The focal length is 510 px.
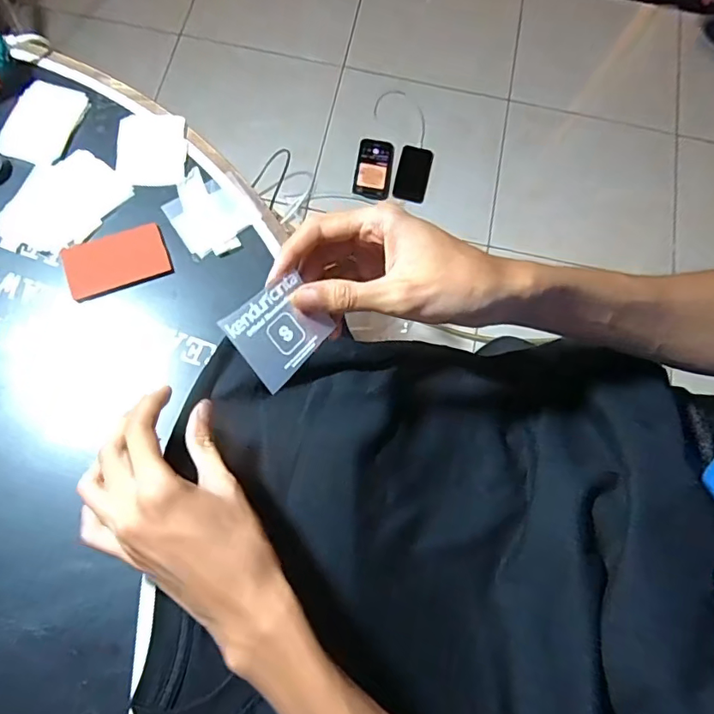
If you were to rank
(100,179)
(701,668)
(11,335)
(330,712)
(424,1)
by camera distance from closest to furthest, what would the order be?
(330,712), (701,668), (11,335), (100,179), (424,1)

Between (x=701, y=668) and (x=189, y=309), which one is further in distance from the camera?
(x=189, y=309)

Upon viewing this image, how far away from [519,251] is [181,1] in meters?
1.072

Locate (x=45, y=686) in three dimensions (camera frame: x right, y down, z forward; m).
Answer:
(-0.217, 0.230, 0.324)

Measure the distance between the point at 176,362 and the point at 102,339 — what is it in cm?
6.7

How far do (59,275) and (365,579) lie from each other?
1.169ft

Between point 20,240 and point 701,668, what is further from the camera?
point 20,240

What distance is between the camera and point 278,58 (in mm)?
1242

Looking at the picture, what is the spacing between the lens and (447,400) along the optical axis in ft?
1.421

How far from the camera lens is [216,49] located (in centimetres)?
121.7

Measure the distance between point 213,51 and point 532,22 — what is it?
79.2 centimetres

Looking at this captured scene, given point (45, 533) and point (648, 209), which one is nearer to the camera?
point (45, 533)

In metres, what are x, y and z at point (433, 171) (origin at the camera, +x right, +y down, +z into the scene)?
(0.163, -0.412, 1.215)

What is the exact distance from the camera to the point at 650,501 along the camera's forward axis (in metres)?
0.353

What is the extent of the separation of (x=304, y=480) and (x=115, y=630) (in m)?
0.172

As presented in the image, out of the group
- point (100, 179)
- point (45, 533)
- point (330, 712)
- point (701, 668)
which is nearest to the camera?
point (330, 712)

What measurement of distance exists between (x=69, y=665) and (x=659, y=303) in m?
0.477

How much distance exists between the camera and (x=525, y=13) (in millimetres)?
1389

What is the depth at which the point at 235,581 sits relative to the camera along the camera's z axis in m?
0.274

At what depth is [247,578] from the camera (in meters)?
0.275

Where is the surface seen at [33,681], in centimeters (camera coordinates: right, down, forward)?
(-22.6, 22.7, 32.3)

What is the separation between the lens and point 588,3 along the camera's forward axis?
1390 millimetres

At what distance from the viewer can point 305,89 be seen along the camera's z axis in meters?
1.273
